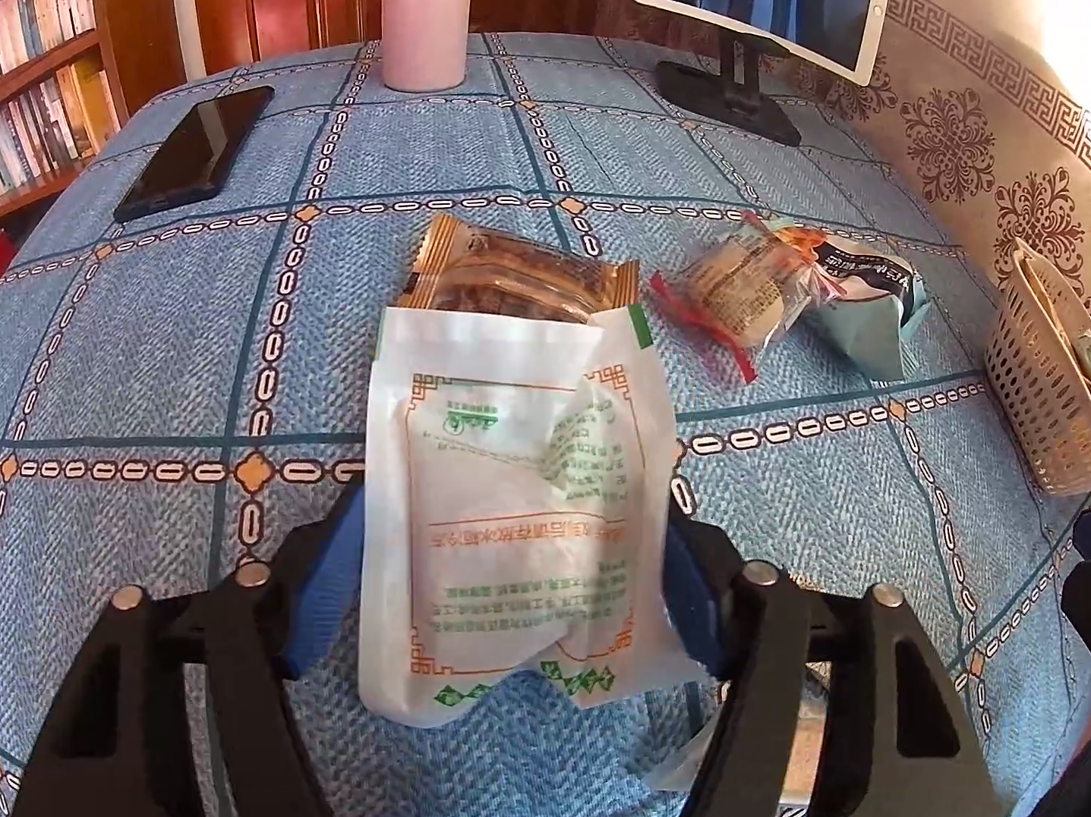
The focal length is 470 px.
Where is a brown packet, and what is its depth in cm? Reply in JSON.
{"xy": [524, 281], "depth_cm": 15.2}
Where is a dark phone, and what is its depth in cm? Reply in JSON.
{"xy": [193, 152], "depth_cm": 22.8}
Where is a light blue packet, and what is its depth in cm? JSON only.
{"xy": [873, 315], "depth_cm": 14.3}
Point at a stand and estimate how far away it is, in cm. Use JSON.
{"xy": [729, 99], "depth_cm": 32.1}
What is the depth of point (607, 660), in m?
0.09
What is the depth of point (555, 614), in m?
0.09
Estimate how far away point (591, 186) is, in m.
0.23
